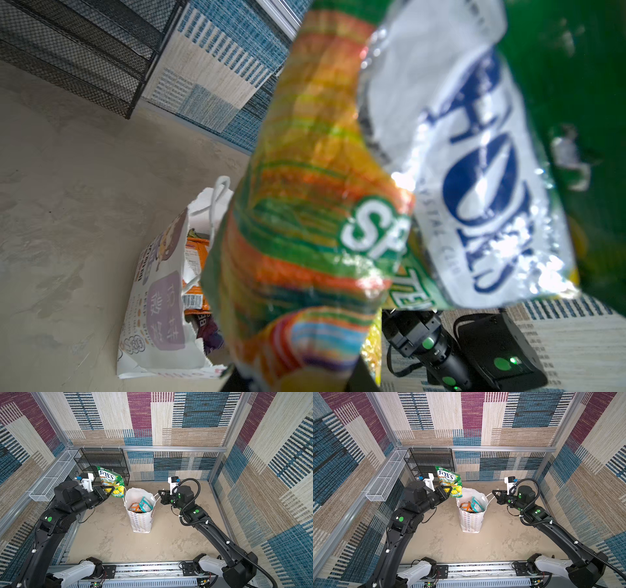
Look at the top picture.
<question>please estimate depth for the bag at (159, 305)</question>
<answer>9.7 in</answer>
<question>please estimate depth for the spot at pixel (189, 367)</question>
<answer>8.6 in</answer>
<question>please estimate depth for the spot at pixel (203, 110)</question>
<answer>24.4 in</answer>
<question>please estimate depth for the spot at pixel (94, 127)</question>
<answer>17.4 in</answer>
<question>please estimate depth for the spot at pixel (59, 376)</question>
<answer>11.7 in</answer>
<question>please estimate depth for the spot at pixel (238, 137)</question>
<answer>28.7 in</answer>
